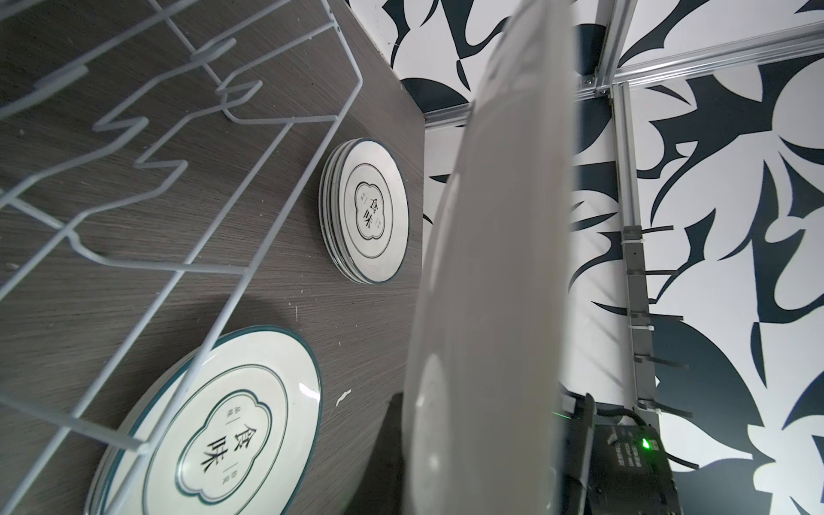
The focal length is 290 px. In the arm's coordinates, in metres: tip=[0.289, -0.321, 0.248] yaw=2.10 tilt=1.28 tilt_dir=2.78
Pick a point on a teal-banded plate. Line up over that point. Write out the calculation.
Teal-banded plate: at (230, 456)
Where the gripper would land: (73, 361)
Gap right in the image ≈ 0.091 m
Gap up in the image ≈ -0.084 m
Image right, in the arm's axes = (cos(yaw), sin(yaw)) = (cos(2.10), sin(2.10)) = (-0.505, 0.863)
Image up, in the arm's axes = (-sin(yaw), cos(yaw)) = (-0.863, -0.505)
Move = gap right × image right + gap up × image up = 0.091 × (-0.505, 0.863) + (-0.084) × (-0.863, -0.505) = (0.027, 0.121) m
Goal = tip + move = (0.289, -0.321) + (0.027, 0.121) = (0.316, -0.200) m
Distance to move = √(0.027² + 0.121²) = 0.124 m
Lined up before moving (within 0.02 m)? 0.124 ≥ 0.02, so no
